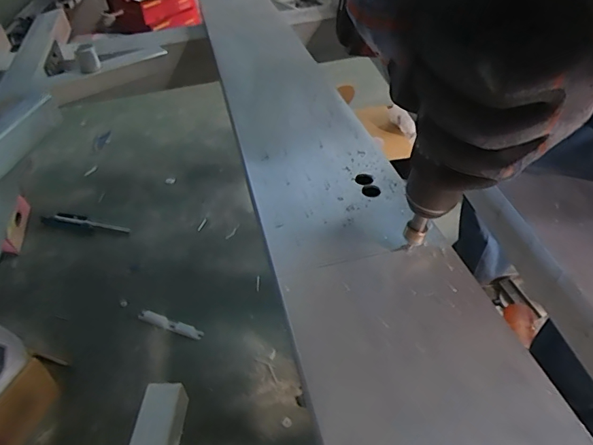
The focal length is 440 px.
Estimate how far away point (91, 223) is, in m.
1.347
